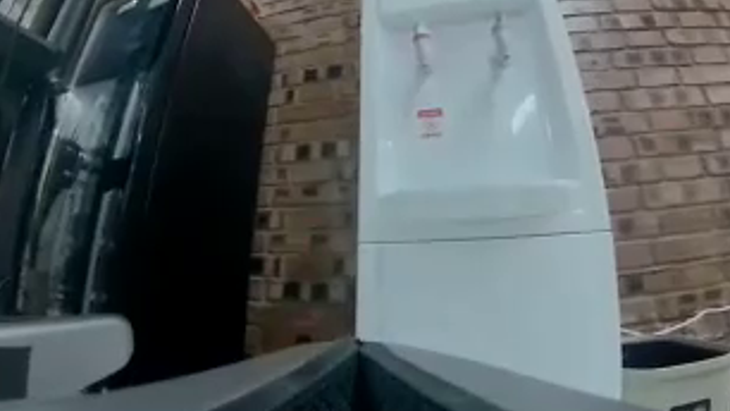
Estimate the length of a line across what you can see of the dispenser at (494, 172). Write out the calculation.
Real size: about 29.2 cm
Opposite edges: (359, 172), (602, 172)
Size in pixels = 602 - 359 = 243 px
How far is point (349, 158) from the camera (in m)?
0.899
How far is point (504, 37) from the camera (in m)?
0.436
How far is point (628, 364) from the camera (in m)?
0.504
